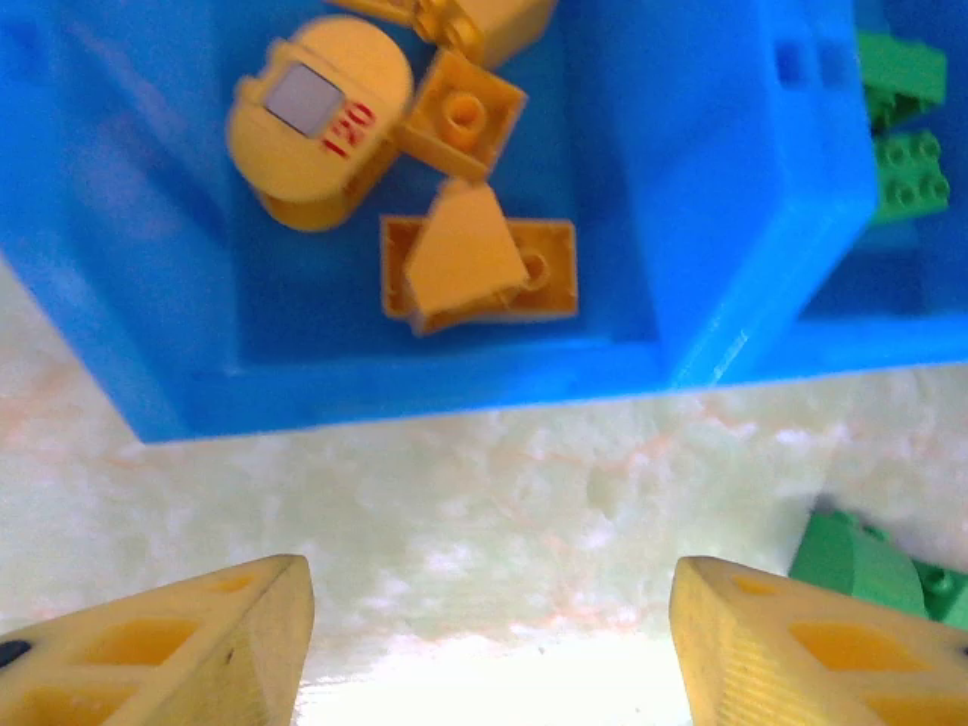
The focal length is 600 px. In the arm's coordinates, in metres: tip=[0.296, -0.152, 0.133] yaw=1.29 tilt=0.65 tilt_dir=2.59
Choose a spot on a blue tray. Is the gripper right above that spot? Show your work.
Blue tray: pixel (693, 129)
Going straight down, the gripper lands at: (423, 483)
Error right in the picture: about 0.056 m
Error up in the picture: about 0.094 m
Picture right, in the arm's axes = (cos(yaw), sin(yaw)) = (cos(1.29), sin(1.29)) = (0.277, 0.961)
Picture up, in the arm's axes = (-sin(yaw), cos(yaw)) = (-0.961, 0.277)
Move = error right * picture right + error up * picture up = 0.056 * (0.277, 0.961) + 0.094 * (-0.961, 0.277) = (-0.075, 0.080) m
Target = tip + move = (0.296, -0.152) + (-0.075, 0.080) = (0.221, -0.072) m
Length of the move = sqrt((-0.075)^2 + 0.080^2) = 0.110 m
Lined up (within 0.02 m)? 0.110 >= 0.02, so no
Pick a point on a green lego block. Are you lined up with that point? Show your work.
Green lego block: pixel (915, 189)
Going straight down, the gripper lands at: (423, 483)
Error right in the picture: about 0.186 m
Error up in the picture: about 0.114 m
Picture right, in the arm's axes = (cos(yaw), sin(yaw)) = (cos(1.29), sin(1.29)) = (0.277, 0.961)
Picture up, in the arm's axes = (-sin(yaw), cos(yaw)) = (-0.961, 0.277)
Move = error right * picture right + error up * picture up = 0.186 * (0.277, 0.961) + 0.114 * (-0.961, 0.277) = (-0.058, 0.210) m
Target = tip + move = (0.296, -0.152) + (-0.058, 0.210) = (0.238, 0.058) m
Length of the move = sqrt((-0.058)^2 + 0.210^2) = 0.218 m
Lined up (within 0.02 m)? 0.218 >= 0.02, so no
